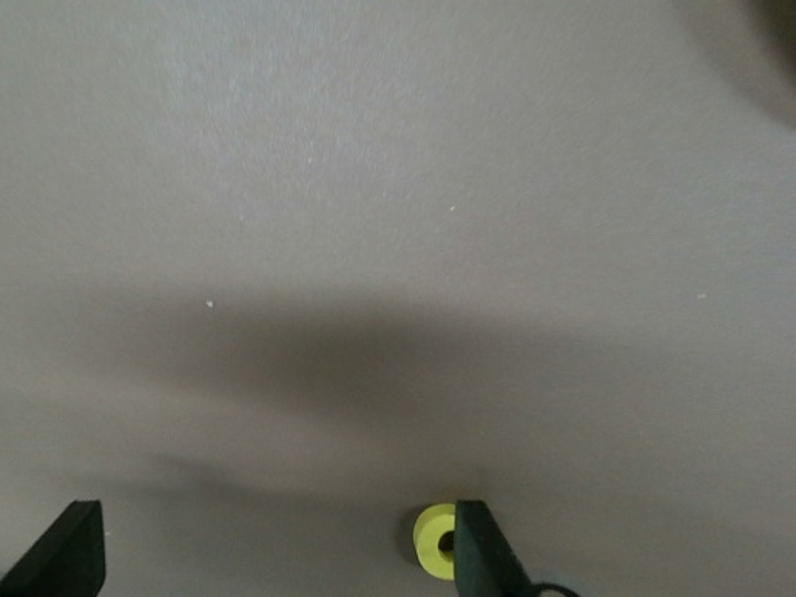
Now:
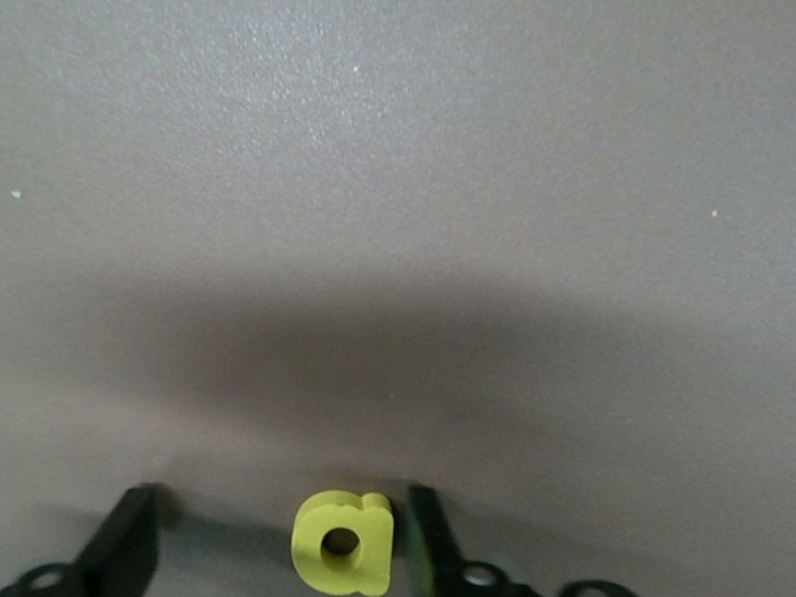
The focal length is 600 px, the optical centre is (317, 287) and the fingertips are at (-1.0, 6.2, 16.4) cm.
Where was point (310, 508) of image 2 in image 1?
[430, 518]
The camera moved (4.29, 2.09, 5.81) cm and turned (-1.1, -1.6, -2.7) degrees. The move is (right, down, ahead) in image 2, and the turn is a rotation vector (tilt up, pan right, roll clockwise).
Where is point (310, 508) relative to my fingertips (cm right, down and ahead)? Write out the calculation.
Match in image 1: (430, 518)
Lens distortion: small
Corrected for the turn = (430, 518) rotated by (1.1, 1.6, 2.7) degrees = (436, 512)
Parallax in x = 436 - 310 = 126 px
Pixels from centre = 436 - 317 = 119 px
Depth = (focal length · move right - pixels from centre · move ahead) / parallax = (600 · 4.29 - 119 · 5.81) / 126 = (2574 - 691.39) / 126 = 1882.61 / 126 = 14.9 cm
Right of the camera = (x - centre x) · depth / focal length = (310 - 317) · 14.9 / 600 = -0.2 cm
Down from the camera = (y - centre y) · depth / focal length = (508 - 287) · 14.9 / 600 = 5.5 cm
Offset = (right, down, depth) - fingertips = (-0.2, 5.5, 14.9) - (-1.0, 6.2, 16.4) = (0.8, -0.7, -1.5) cm
Would the fingertips close on that exact spot? yes
